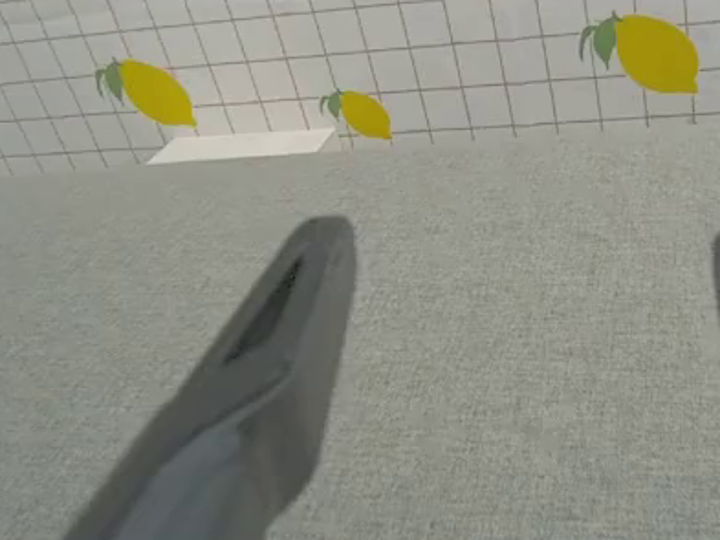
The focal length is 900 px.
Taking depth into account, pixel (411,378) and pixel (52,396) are 5.1 in apart.
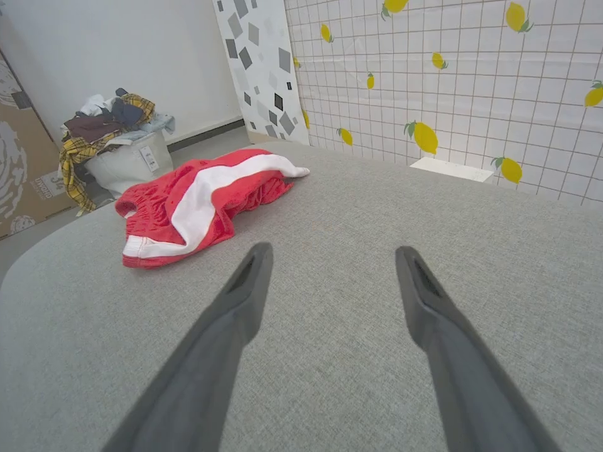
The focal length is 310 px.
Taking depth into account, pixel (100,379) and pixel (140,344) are 1.3 in apart.
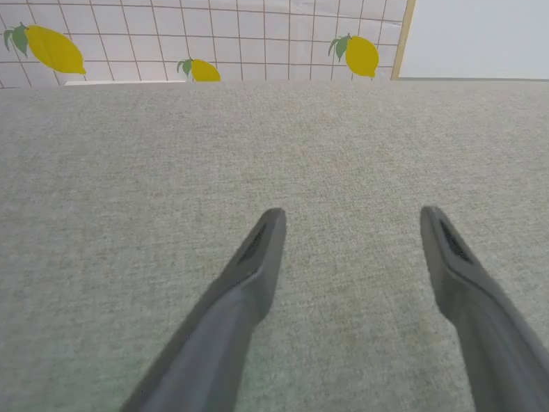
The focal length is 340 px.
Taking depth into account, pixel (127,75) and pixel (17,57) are 6.6 in apart.
